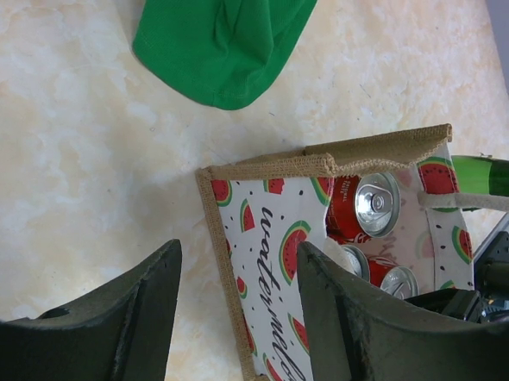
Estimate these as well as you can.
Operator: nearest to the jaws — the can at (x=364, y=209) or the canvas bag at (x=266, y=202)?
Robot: I'd say the canvas bag.
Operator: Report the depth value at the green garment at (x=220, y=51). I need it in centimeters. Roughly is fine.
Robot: 30 centimetres.
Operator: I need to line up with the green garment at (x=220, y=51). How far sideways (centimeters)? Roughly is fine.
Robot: Approximately 2 centimetres left.
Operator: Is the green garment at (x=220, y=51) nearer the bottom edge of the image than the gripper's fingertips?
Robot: No.
